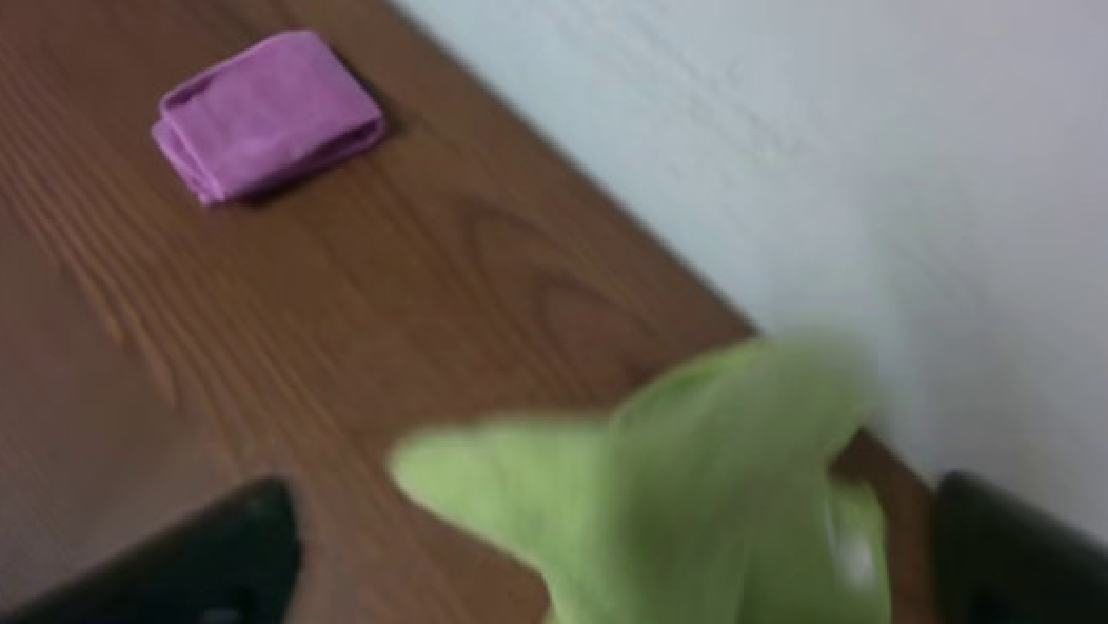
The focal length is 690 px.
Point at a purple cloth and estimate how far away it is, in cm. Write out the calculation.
Pixel: (274, 112)
Edge pixels: (176, 166), (350, 76)
Apparent size = √((350 − 176)² + (166 − 76)²) = 196 px
Actual size ≈ 14.9 cm
Depth = focal length × actual size ÷ apparent size = 690 × 14.9 ÷ 196 = 52.5 cm
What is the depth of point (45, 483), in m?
0.42
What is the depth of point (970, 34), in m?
0.35
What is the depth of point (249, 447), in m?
0.45
